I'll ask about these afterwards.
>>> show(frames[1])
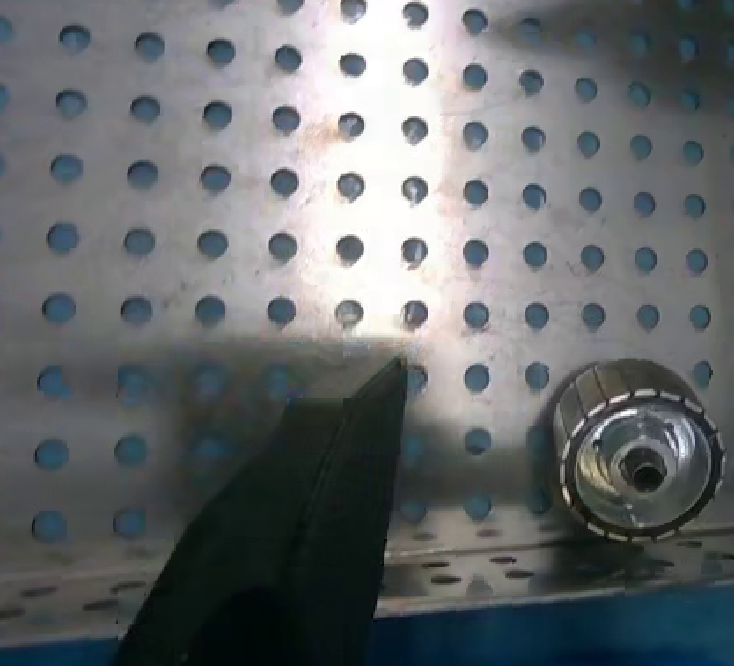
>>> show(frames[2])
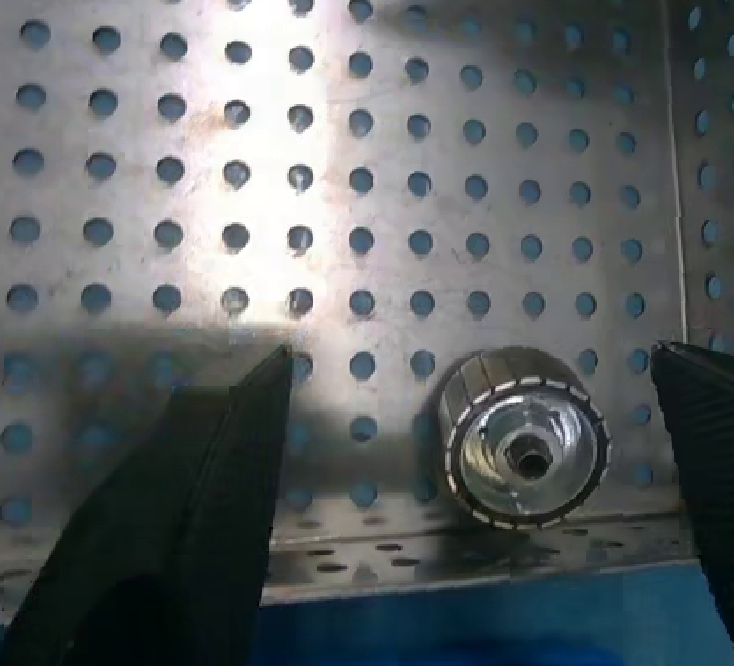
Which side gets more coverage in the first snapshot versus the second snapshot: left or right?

left

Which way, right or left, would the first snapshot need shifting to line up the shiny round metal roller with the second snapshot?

left

